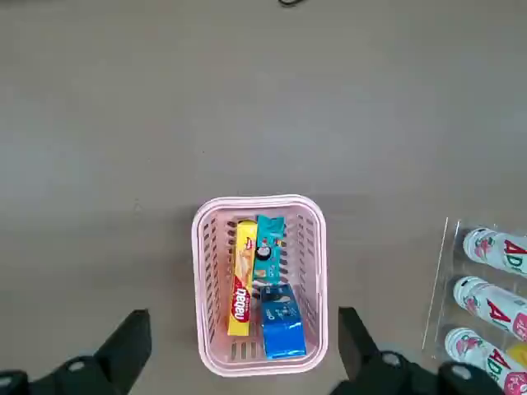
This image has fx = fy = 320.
Q: left/right + up/down from the tool axis to the blue packet at <283, 322>
Reply in plain English.
A: Needs 3.5 cm to the right and 16.2 cm down to point at the blue packet at <283, 322>.
Q: Determine how far the end effector tips are from the yellow packet at <243, 280>. Answer in a sentence.
A: The fingertips are 38.6 cm from the yellow packet at <243, 280>.
Q: What is the lateral distance, with direction, from the gripper tips to the teal packet at <269, 246>? Answer in a sentence.
A: My estimate is 1.6 cm to the right.
Q: Looking at the image, how far left or right of the fingertips is the pink basket at <202, 288>? Answer in a sentence.
A: My estimate is 8.7 cm to the left.
Q: In this picture, how far from the camera is the pink basket at <202, 288>? Answer in a sentence.
A: I'd estimate 48.5 cm.
Q: How far forward is the blue packet at <283, 322>, measured from the fingertips along where the gripper points? Tell me briefly.
A: 29.5 cm along the approach axis.
